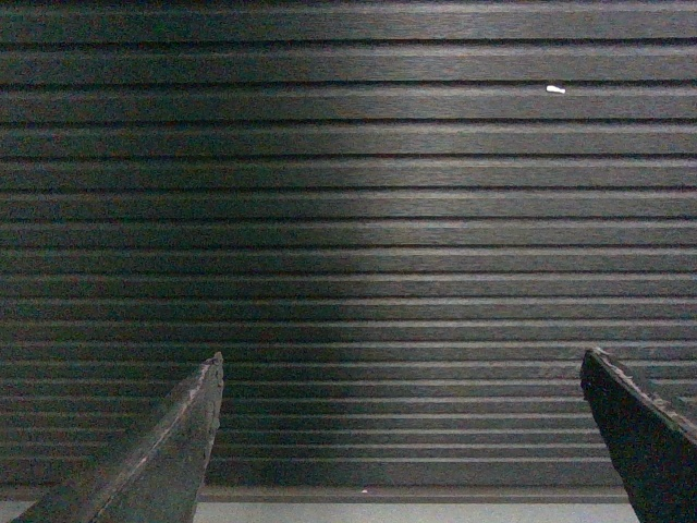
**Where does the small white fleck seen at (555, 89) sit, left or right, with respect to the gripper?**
Right

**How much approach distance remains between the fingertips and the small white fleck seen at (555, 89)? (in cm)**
Around 21.8 cm

